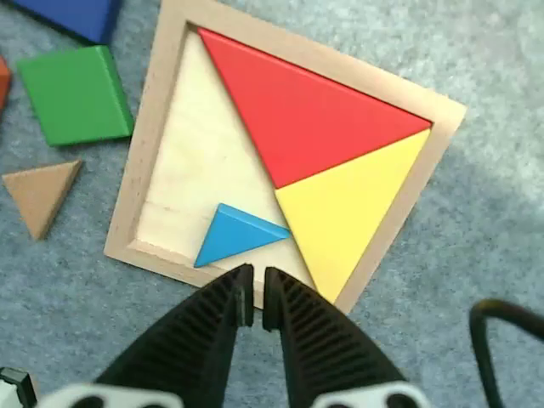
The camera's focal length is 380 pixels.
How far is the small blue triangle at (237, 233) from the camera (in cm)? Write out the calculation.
Actual span ≈ 2.2 cm
Opposite edges: (228, 206), (243, 251)
Span in the image = √((243 − 228)² + (251 − 206)²) = 47 px
Distance from the camera = focal length × actual span / span in the image = 380 × 2.2 / 47 = 17.8 cm
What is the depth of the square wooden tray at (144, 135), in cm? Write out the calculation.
Actual span ≈ 12.1 cm
Opposite edges: (136, 120), (409, 212)
Span in the image = √((409 − 136)² + (212 − 120)²) = 288 px
Distance from the camera = focal length × actual span / span in the image = 380 × 12.1 / 288 = 16.0 cm
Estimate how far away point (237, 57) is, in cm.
14.5
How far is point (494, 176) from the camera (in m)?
0.171
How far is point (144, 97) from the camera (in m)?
0.151
